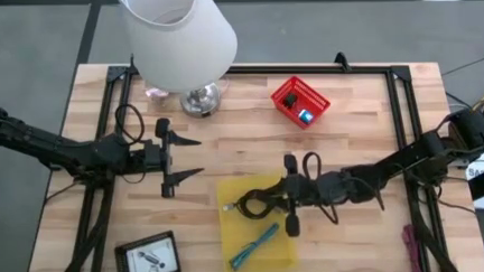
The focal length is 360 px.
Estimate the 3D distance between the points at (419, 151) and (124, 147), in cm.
60.4
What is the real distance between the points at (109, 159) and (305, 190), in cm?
42.4
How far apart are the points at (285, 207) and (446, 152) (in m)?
0.354
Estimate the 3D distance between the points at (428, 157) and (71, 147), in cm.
75.4
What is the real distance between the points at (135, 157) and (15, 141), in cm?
24.3
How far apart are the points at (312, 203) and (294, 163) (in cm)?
10.1
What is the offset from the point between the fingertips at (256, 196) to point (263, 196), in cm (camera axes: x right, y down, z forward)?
1.8, -0.3, -1.4
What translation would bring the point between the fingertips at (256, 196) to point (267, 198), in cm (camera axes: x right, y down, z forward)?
2.6, 0.1, -2.0
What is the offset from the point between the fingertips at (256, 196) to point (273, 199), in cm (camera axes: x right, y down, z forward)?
4.1, 0.2, -2.8
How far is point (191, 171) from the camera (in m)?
0.827
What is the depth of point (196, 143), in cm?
84.5
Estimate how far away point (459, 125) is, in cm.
68.6
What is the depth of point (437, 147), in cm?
67.4
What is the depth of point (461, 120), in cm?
68.4
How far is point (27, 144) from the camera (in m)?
0.763
